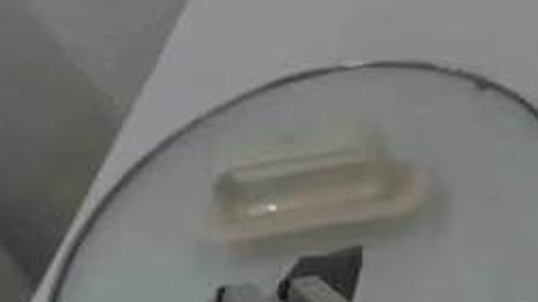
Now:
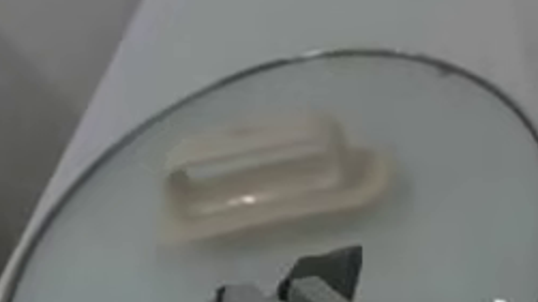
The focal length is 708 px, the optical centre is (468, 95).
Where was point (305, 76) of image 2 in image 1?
[346, 86]
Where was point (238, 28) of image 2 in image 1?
[282, 37]
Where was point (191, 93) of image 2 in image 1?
[235, 98]
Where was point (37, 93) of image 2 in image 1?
[80, 89]
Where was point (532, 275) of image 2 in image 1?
out of view
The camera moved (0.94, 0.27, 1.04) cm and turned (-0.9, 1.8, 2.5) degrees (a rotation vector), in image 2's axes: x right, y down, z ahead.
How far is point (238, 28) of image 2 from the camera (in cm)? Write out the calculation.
In image 1: (282, 37)
Lens distortion: small
Without the rotation = (282, 37) rotated by (0.9, -1.8, -2.5) degrees = (255, 34)
Shift in x = 255 - 238 = 17 px
Pixels from centre = 255 - 468 = -213 px
Depth = (focal length · move right - pixels from centre · move ahead) / shift = (708 · 0.94 - (-213) · 1.04) / 17 = (665.52 - (-221.52)) / 17 = 887.04 / 17 = 52.2 cm
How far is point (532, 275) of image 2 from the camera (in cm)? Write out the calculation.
In image 1: out of view, so can't triangulate
Depth by eye ≈ 32.5 cm
